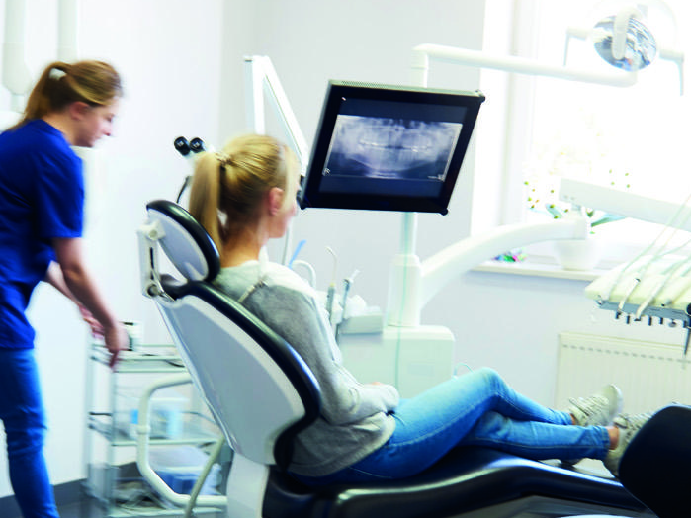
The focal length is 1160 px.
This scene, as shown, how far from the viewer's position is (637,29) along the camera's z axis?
2.84m

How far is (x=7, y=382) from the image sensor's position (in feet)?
9.60

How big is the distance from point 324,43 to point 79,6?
1.08 metres

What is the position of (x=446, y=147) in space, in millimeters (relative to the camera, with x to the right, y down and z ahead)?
(235, -259, 2726)

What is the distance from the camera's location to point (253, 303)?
217 cm

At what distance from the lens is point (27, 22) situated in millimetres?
3659

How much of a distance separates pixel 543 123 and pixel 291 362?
8.42 ft

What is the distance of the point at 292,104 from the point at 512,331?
128 cm

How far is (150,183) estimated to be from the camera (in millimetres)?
4245

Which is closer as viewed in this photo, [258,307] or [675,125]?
[258,307]

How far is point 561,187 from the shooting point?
108 inches

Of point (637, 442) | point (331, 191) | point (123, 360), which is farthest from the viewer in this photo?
point (123, 360)

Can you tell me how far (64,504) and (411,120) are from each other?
208 centimetres

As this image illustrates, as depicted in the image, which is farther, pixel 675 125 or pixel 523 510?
pixel 675 125

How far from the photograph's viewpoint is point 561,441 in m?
2.52

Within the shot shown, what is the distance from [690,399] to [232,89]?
2.11 m

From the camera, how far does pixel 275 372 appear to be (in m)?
2.11

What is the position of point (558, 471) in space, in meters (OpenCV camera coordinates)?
(0.44, 0.44, 2.37)

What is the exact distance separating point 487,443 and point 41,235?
4.06 feet

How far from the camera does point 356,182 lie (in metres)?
2.64

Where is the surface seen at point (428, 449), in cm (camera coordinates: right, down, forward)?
(17, 38, 232)

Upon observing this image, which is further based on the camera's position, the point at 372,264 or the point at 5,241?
the point at 372,264

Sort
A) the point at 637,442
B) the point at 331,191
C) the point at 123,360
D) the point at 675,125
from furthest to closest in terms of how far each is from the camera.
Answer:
the point at 675,125 → the point at 123,360 → the point at 331,191 → the point at 637,442
